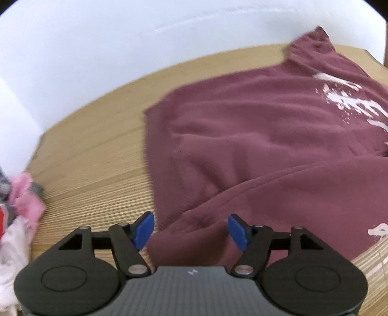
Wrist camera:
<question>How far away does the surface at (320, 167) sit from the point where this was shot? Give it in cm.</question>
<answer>20.3 centimetres</answer>
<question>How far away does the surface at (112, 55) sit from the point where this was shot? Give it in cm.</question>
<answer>49.6 centimetres</answer>
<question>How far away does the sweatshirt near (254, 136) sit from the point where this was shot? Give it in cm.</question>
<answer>26.3 centimetres</answer>
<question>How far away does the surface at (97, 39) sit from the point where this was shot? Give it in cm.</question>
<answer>43.8 centimetres</answer>
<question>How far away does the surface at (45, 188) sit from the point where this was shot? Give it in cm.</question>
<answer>38.4 centimetres</answer>
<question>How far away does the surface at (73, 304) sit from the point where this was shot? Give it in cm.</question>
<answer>3.6 centimetres</answer>
